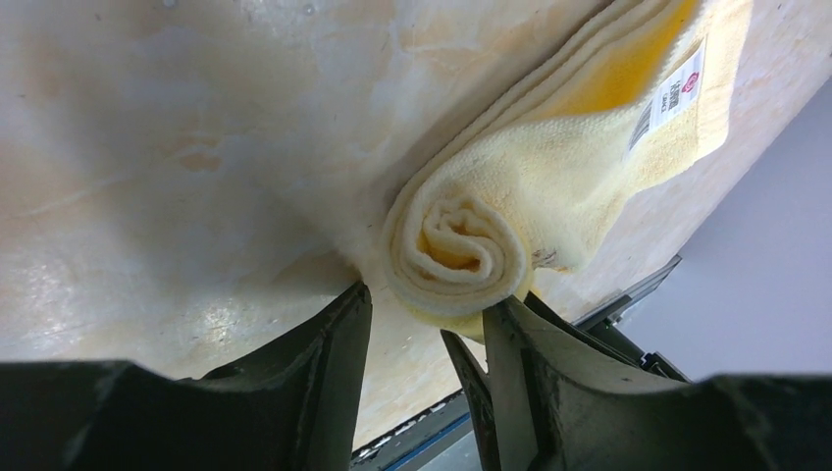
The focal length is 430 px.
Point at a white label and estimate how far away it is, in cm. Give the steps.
Position in the image: (677, 92)
Endpoints: (629, 142), (703, 67)
Size in the image = √((703 - 629)² + (142 - 67)²) = 105 px
Actual size ≈ 4.3 cm
Distance from the camera = focal length · actual size / size in the image = 430 · 4.3 / 105 = 17.6 cm
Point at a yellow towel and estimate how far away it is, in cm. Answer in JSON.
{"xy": [610, 118], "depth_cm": 14.5}
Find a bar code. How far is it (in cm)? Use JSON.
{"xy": [634, 139], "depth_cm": 17.3}
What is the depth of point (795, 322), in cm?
63.3
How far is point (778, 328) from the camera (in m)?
0.649
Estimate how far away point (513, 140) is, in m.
0.134
